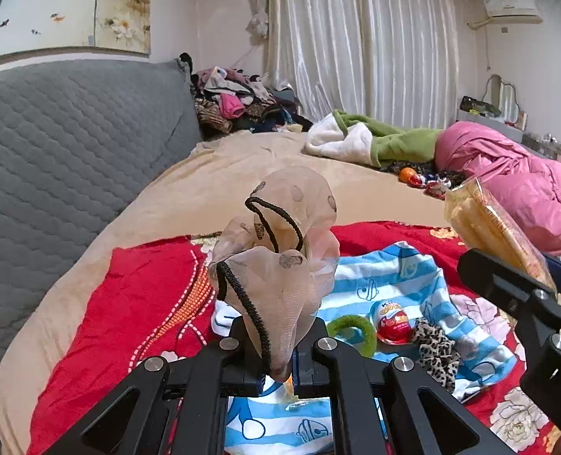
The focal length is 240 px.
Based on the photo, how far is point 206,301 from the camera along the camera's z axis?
1.124ft

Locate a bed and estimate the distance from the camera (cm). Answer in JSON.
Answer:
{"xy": [221, 175], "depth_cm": 83.4}

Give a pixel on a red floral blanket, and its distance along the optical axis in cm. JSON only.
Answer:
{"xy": [133, 301], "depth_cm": 33.3}

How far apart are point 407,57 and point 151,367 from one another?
2956 mm

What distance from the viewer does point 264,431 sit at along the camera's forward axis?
181 mm

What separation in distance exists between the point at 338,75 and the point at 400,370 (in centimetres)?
253.5

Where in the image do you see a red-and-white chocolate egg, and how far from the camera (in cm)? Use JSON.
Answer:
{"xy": [394, 320], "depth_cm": 25.7}

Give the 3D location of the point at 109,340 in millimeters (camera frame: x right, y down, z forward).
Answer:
(-243, 158, 258)

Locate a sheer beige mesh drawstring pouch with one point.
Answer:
(281, 254)

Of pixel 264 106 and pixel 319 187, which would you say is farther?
pixel 264 106

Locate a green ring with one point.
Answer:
(358, 331)

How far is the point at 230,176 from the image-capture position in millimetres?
814

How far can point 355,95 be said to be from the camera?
211.5 cm

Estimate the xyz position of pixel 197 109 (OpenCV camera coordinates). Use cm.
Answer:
(-56.1, -80.3, 144.9)

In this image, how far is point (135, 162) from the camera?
79.3 centimetres

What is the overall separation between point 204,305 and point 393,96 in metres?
2.695

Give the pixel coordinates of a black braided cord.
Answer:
(245, 301)

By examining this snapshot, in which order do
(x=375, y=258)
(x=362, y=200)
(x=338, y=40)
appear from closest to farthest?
(x=375, y=258), (x=362, y=200), (x=338, y=40)

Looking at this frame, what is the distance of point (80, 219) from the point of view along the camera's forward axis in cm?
51.2

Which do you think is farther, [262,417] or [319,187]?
[262,417]

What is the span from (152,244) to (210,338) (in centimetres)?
28.2

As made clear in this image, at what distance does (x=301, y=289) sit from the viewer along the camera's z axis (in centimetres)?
7.1

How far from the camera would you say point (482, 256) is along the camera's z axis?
0.264ft
